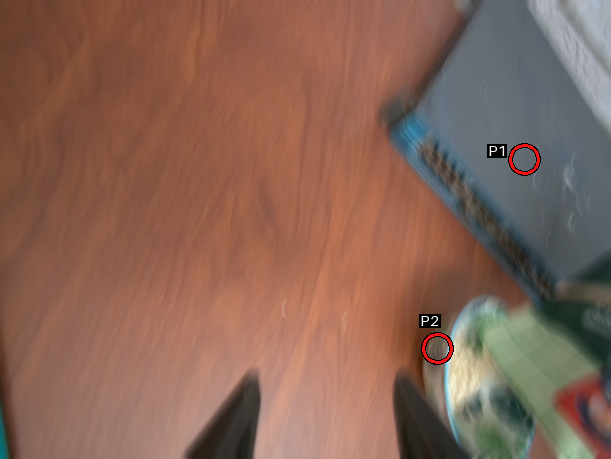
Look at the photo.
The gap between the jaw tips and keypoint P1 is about 33.1 centimetres.
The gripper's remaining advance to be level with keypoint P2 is 9.4 centimetres.
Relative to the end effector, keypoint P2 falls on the right.
